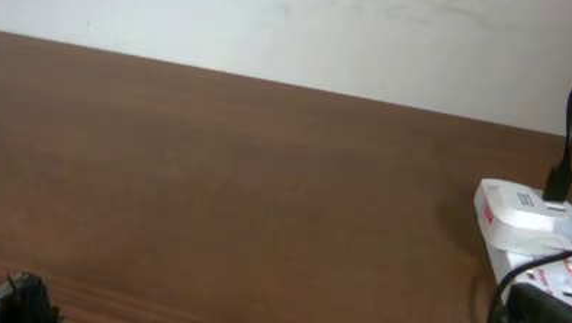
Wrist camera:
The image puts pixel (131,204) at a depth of 38.1 centimeters.
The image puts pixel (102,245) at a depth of 34.0 centimeters.
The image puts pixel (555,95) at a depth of 58.2 centimeters.
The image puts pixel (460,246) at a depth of 39.4 centimeters.
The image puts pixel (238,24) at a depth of 59.5 centimeters.
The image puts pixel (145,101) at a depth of 53.3 centimeters.
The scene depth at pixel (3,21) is 64.3 centimeters.
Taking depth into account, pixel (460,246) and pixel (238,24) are 37.8 centimeters apart.
